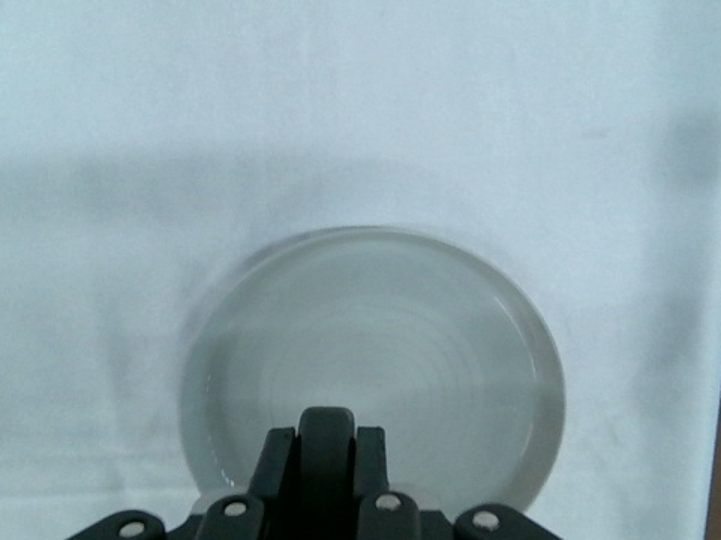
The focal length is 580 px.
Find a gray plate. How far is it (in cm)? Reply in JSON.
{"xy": [375, 344], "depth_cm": 27.9}
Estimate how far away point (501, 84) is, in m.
0.258
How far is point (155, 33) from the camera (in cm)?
25.1
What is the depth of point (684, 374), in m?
0.290
